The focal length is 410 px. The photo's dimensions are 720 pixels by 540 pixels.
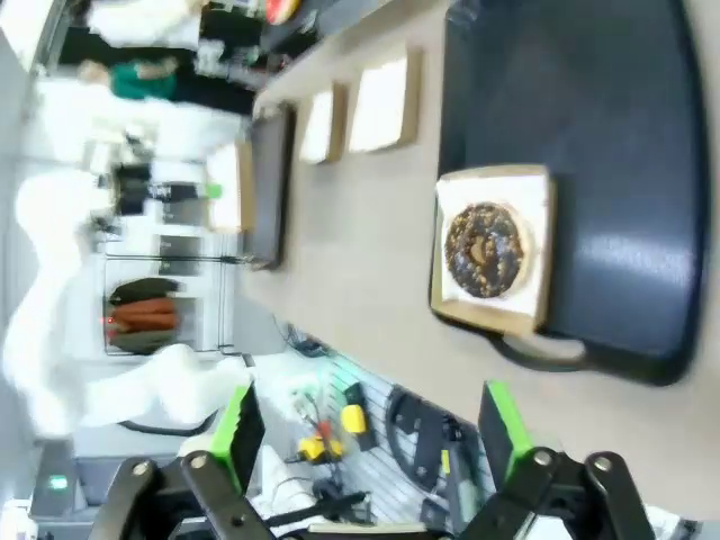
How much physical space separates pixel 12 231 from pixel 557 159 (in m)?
4.562

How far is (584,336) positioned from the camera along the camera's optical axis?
1.025ft

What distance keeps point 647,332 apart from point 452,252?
0.677 ft

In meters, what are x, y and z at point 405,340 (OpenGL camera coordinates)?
(0.059, -0.081, -0.532)

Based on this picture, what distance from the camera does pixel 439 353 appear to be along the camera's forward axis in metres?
0.475

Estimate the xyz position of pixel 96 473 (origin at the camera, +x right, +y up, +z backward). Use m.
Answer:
(-2.792, -2.049, -3.318)

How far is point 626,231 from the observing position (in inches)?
11.05

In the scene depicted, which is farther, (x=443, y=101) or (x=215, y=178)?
(x=215, y=178)

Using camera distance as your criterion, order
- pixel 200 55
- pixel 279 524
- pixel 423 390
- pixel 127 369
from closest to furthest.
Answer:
pixel 423 390 < pixel 279 524 < pixel 200 55 < pixel 127 369

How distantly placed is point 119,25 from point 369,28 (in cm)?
193.8

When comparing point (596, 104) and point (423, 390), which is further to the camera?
point (423, 390)

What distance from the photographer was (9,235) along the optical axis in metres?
2.969

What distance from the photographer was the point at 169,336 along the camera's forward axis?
3.839 m

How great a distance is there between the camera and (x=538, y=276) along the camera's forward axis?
0.328 meters

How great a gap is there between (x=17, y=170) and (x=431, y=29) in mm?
4441

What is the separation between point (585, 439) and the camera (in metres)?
0.307

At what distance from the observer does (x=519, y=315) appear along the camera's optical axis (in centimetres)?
34.8

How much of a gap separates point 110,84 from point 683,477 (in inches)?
121.92

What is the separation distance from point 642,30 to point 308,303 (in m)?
0.684

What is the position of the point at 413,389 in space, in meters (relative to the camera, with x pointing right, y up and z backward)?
(0.068, -0.144, -0.513)

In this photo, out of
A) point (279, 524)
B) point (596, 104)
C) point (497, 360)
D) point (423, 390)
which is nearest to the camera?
point (596, 104)

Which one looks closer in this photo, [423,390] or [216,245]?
[423,390]

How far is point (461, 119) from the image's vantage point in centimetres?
42.5
